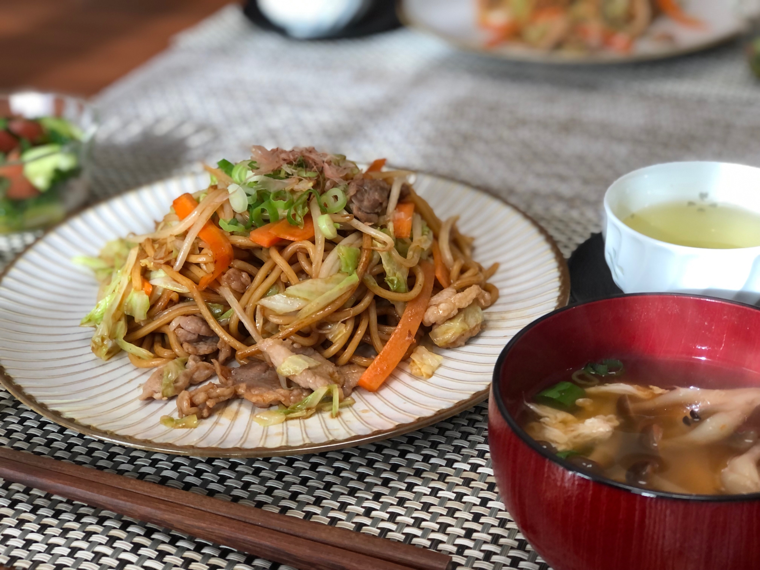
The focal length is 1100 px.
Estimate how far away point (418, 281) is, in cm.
46.4
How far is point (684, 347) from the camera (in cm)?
37.6
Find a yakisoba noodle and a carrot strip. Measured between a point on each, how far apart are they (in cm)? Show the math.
Yakisoba noodle: at (288, 286), depth ≈ 45.3 cm
Carrot strip: at (399, 334), depth ≈ 44.0 cm
Difference across the image ≈ 5.0 cm
Depth difference = 45.3 − 44.0 = 1.3 cm
Total distance = √(difference across the image² + depth difference²) = √(5.0² + 1.3²) = 5.2 cm
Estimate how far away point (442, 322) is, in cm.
44.1
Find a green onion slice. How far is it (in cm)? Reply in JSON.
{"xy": [561, 395], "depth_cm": 36.4}
